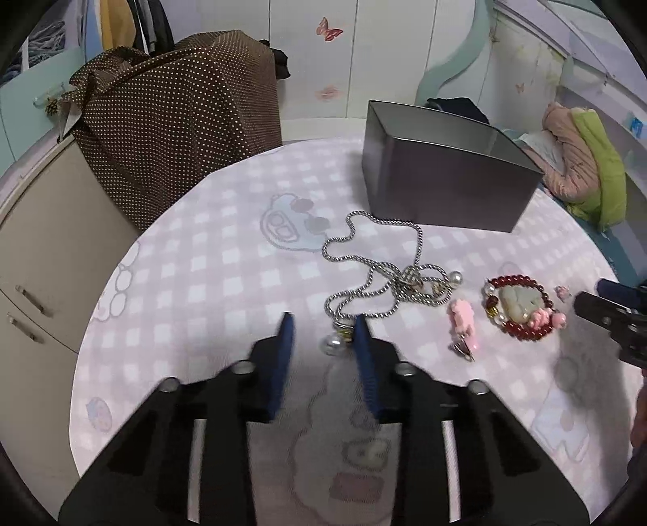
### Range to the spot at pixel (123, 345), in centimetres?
Looks like 11.1 cm.

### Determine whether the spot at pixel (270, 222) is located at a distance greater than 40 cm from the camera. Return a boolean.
false

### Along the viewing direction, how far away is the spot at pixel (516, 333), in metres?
Estimated at 0.120 m.

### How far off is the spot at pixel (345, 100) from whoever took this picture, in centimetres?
It's 109.1 cm away.

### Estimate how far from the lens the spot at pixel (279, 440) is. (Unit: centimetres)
That's 9.2 cm.

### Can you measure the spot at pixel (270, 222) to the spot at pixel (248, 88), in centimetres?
approx 55.4 cm

